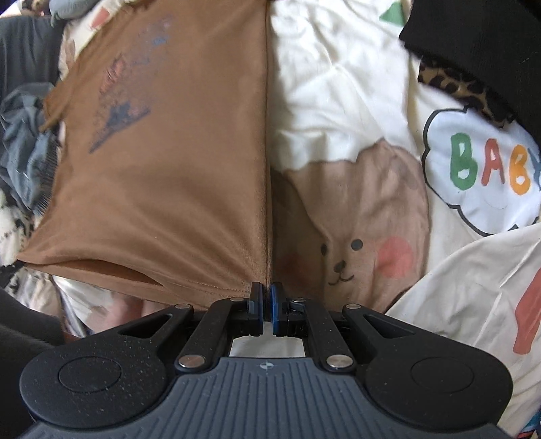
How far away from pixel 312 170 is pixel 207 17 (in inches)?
12.34

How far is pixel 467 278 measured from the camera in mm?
171

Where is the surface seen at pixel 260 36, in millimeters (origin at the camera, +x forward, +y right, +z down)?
(244, -12, -238)

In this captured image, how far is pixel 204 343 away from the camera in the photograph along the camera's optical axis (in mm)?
63

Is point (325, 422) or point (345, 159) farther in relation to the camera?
point (345, 159)

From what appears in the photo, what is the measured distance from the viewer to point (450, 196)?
182 millimetres

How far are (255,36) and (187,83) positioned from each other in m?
0.106

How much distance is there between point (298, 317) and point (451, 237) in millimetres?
176

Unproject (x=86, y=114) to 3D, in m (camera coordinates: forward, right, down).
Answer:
(0.401, -0.410, -0.253)

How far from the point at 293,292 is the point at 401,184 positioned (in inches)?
5.71

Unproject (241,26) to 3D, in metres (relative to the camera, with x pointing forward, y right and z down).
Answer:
(0.254, -0.038, -0.272)

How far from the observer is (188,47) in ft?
0.941

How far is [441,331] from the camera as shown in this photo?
17.0 centimetres

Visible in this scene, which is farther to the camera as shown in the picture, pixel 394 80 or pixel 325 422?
pixel 394 80

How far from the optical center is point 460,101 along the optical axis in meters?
0.155

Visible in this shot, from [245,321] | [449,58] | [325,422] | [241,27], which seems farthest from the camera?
[241,27]

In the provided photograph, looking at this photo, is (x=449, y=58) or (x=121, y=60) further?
(x=121, y=60)

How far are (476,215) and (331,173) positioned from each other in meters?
0.147

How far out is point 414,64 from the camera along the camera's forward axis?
173 millimetres

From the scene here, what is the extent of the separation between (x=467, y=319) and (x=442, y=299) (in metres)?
0.041

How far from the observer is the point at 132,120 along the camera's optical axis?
0.299 meters

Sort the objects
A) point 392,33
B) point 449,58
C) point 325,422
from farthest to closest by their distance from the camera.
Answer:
point 392,33 > point 449,58 > point 325,422

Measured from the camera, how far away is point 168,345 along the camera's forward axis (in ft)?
0.209
